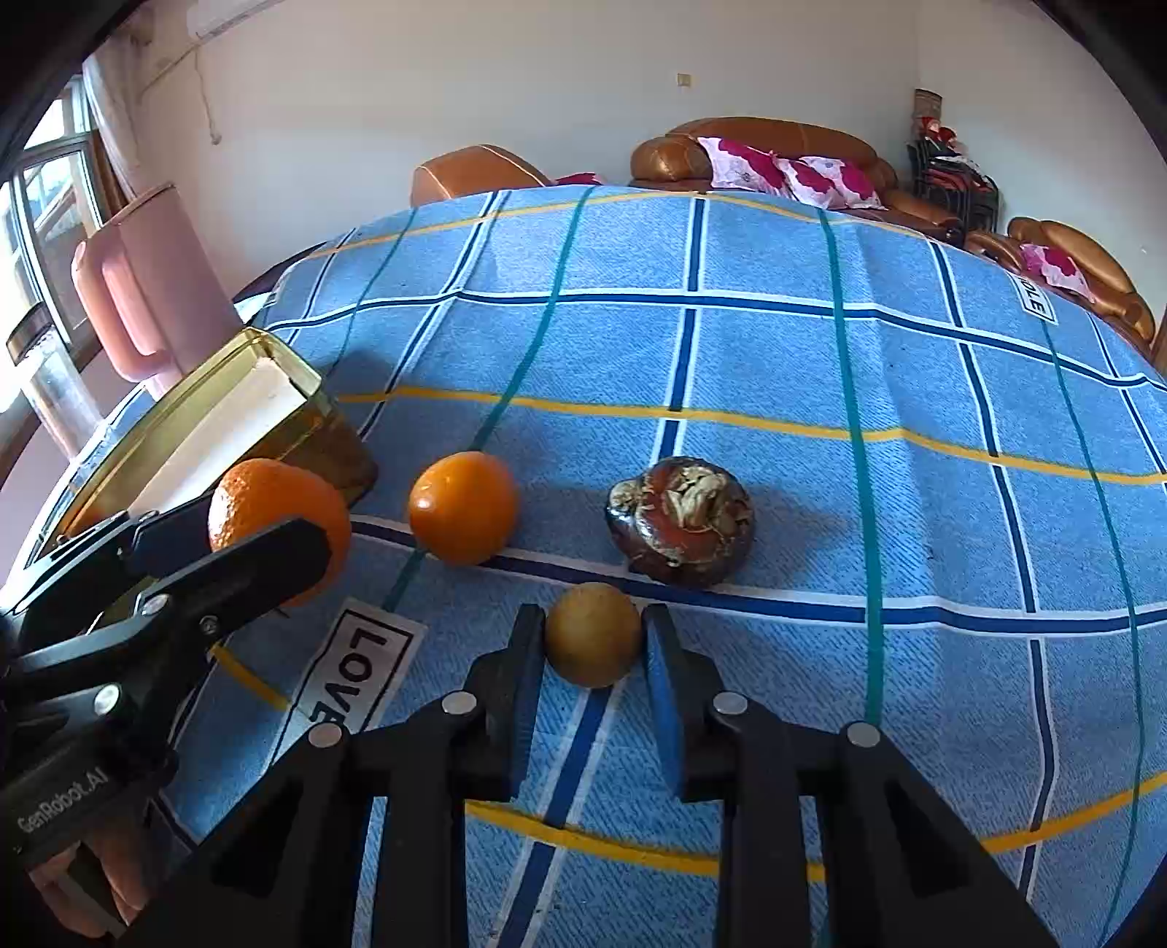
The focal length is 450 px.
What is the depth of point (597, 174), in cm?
201.0
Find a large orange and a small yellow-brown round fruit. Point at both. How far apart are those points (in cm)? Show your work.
Large orange: pixel (464, 504), depth: about 13.0 cm
Small yellow-brown round fruit: pixel (593, 623), depth: about 10.7 cm
Difference across the image: about 4.8 cm
Depth difference = 13.0 - 10.7 = 2.3 cm
Straight-line distance = sqrt(difference across the image^2 + depth difference^2) = sqrt(4.8^2 + 2.3^2) = 5.3 cm
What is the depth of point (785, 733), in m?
0.066
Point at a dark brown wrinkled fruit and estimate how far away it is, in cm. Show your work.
Pixel: (683, 521)
Opposite edges: (625, 554), (745, 492)
Span in pixels = sqrt((745 - 625)^2 + (554 - 492)^2) = 135 px
True span: about 3.9 cm
Distance from the camera = focal length * true span / span in pixels = 450 * 3.9 / 135 = 13.0 cm
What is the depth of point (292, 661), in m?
0.128
